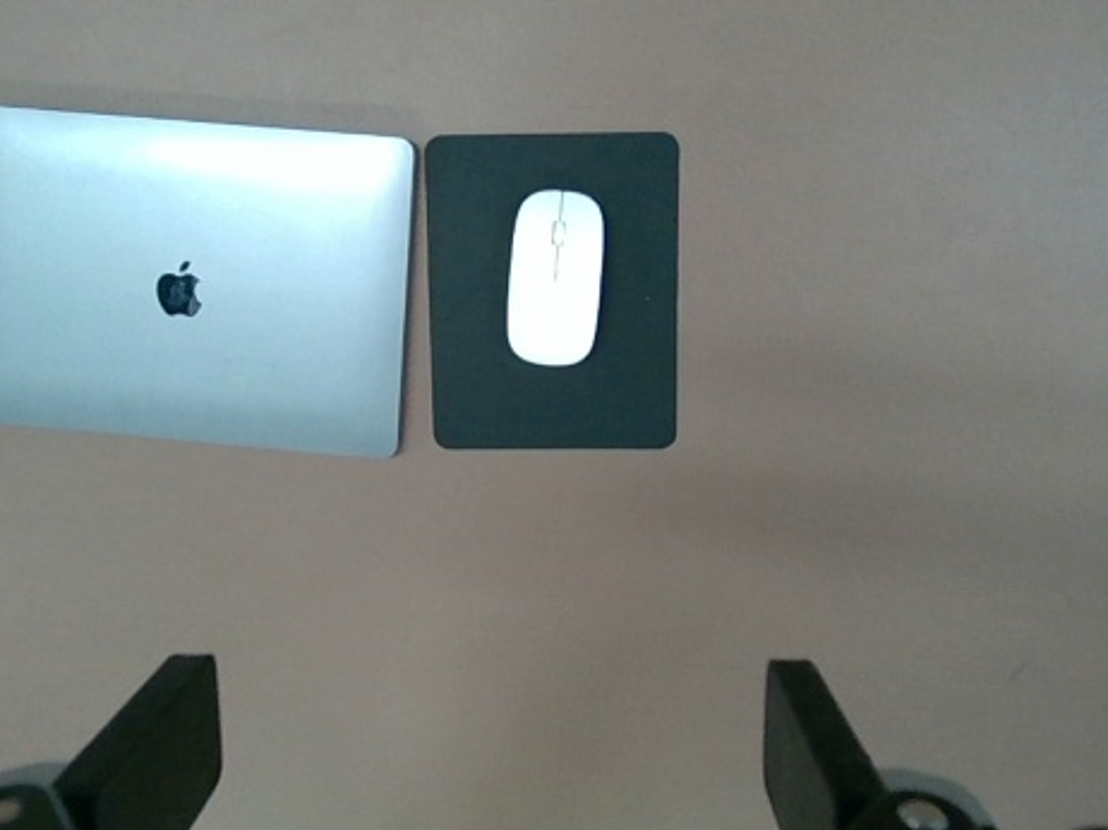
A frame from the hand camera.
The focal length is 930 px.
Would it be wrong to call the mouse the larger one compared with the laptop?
yes
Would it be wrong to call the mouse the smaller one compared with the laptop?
no
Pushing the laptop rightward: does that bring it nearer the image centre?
yes
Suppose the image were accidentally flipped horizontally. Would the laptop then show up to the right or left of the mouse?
right
